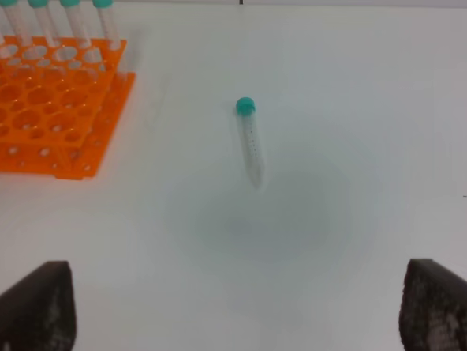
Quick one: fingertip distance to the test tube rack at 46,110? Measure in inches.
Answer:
15.6 inches, roughly.
